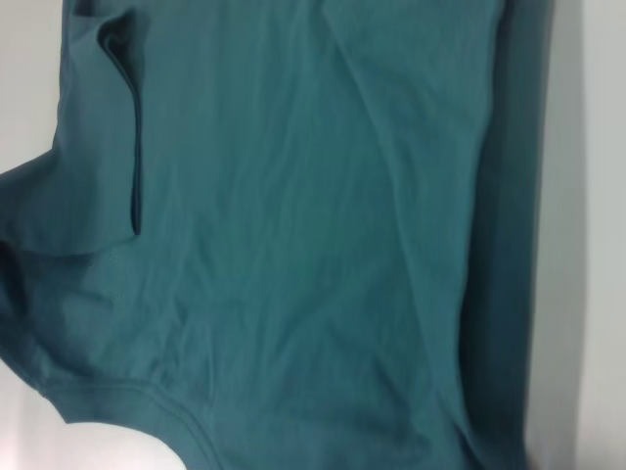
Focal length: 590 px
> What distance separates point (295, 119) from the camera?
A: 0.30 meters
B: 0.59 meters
A
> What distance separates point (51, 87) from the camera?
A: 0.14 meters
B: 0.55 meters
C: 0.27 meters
B
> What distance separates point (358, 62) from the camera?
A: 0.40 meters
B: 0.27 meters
B
